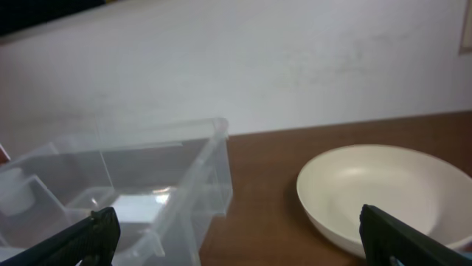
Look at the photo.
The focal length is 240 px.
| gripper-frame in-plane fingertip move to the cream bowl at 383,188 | 9 in right, 6 in down |
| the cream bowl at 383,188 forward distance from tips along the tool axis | 9 in |
